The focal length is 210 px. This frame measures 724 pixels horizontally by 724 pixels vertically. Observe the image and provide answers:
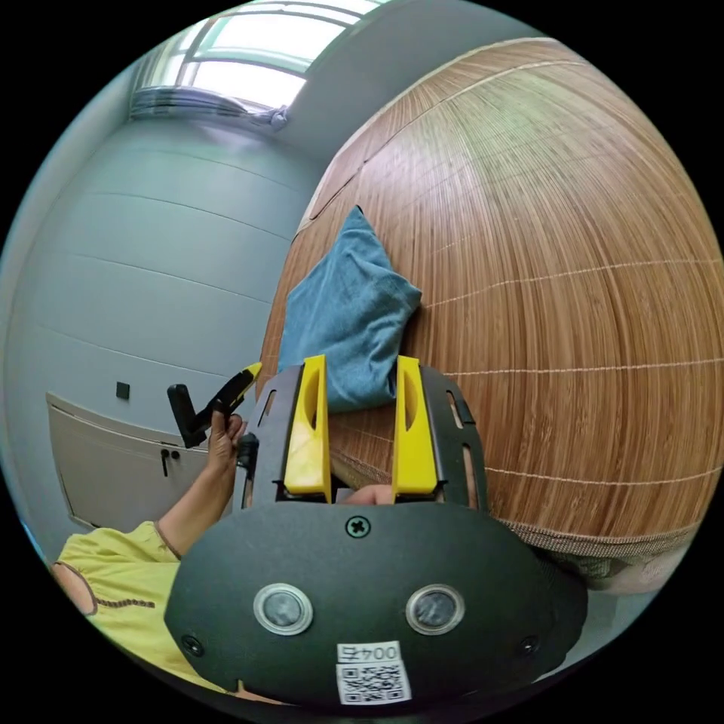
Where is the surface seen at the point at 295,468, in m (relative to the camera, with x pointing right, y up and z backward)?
(-0.023, -0.034, -0.065)

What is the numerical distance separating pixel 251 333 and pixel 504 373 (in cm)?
155.5

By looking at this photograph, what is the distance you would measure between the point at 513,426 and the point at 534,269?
12.8cm

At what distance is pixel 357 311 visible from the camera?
0.255 meters

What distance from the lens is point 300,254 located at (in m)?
0.761

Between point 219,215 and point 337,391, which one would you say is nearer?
point 337,391

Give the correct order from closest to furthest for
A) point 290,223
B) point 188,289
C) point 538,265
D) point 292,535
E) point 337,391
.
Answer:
point 292,535 → point 538,265 → point 337,391 → point 188,289 → point 290,223

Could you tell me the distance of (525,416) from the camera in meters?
0.121

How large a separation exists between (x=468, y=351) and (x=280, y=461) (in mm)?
168

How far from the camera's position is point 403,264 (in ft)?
0.881

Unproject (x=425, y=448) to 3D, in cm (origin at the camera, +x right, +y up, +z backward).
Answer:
(2.3, -2.9, -7.1)

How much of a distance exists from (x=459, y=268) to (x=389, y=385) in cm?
14.4

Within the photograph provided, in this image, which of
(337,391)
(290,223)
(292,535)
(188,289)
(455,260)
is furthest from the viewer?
(290,223)

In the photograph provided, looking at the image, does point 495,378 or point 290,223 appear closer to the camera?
point 495,378

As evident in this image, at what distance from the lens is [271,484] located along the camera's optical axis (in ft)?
0.195

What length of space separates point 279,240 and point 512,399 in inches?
72.54

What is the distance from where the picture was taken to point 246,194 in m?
1.182

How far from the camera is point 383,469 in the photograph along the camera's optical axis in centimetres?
22.2

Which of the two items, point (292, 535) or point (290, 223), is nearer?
point (292, 535)

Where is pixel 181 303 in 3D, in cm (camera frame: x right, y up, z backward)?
(-118.1, 42.4, -103.1)

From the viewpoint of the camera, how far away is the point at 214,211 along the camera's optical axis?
1.057 m

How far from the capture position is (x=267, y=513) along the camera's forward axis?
46 mm

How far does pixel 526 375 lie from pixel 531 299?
0.061 metres
